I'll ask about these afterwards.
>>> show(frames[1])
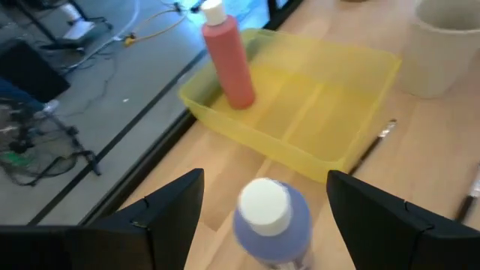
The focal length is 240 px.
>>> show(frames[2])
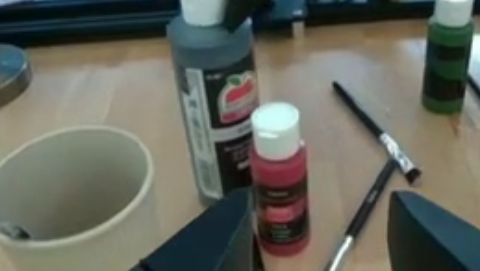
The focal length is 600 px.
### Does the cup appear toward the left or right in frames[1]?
right

